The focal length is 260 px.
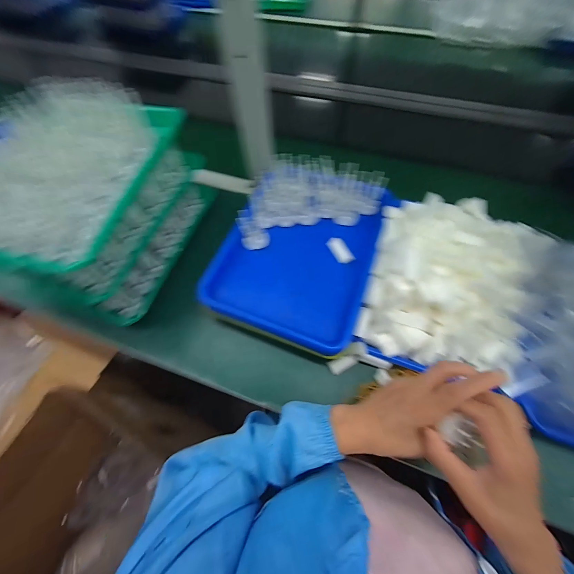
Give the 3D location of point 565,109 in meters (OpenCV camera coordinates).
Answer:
(1.026, -0.655, 0.963)

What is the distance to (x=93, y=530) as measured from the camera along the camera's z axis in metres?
0.732

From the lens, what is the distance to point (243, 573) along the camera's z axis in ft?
0.598

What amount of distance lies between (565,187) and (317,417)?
2.984 feet

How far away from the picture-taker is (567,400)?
13.26 inches

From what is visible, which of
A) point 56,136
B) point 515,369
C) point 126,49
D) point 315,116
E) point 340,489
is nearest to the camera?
point 340,489

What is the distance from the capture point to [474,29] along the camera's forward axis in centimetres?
89.5

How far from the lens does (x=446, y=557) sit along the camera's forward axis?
24.2 cm

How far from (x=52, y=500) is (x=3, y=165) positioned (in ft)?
2.443

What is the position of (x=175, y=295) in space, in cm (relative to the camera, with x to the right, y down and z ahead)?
(-21.9, 1.7, 51.0)

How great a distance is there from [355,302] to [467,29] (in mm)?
1170

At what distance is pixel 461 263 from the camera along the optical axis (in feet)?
1.200

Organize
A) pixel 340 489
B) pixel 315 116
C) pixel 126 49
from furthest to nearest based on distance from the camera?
pixel 315 116
pixel 126 49
pixel 340 489

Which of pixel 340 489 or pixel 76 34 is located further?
pixel 76 34

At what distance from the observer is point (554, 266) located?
0.383m

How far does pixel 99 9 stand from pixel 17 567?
1718 mm

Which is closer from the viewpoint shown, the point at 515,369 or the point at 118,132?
the point at 515,369

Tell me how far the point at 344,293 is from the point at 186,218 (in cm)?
36.1

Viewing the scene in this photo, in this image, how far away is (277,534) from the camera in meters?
0.218

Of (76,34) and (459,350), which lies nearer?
(459,350)

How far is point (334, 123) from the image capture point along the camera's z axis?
1.384m

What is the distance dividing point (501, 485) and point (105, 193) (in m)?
0.567

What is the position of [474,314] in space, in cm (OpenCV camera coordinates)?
(27.3, 4.0, 38.1)
